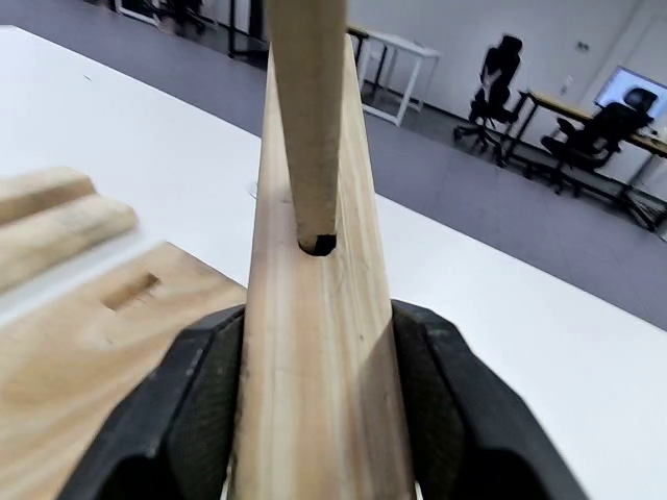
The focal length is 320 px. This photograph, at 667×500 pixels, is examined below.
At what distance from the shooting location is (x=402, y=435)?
0.237 feet

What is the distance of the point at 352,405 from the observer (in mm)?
74

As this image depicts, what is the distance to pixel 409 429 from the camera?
0.07m

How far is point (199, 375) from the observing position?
0.06m

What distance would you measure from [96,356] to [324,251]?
0.16 meters

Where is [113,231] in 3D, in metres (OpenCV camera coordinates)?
(-0.177, -0.035, 0.258)

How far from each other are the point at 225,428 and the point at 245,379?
0.01m

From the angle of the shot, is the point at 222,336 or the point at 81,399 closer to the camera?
the point at 222,336

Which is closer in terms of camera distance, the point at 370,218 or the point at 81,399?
the point at 370,218

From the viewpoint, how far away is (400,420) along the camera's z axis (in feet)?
0.24

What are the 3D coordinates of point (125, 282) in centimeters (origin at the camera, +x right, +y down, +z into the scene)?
(-13.8, 0.6, 21.3)

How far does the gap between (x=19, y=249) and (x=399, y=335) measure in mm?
282

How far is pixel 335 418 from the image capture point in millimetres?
73

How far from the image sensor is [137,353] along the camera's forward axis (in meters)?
0.18

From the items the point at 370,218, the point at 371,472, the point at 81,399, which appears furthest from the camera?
the point at 81,399

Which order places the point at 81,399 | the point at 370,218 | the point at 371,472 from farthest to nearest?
the point at 81,399
the point at 370,218
the point at 371,472

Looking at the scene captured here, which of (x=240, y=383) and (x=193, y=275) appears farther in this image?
(x=193, y=275)

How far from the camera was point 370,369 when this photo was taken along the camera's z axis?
0.08 m

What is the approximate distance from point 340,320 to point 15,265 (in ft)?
0.84

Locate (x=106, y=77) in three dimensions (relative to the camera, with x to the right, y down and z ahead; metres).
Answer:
(-0.337, -0.297, 0.474)

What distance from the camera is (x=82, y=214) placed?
26.1 cm

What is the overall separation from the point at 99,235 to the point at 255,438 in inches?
10.11
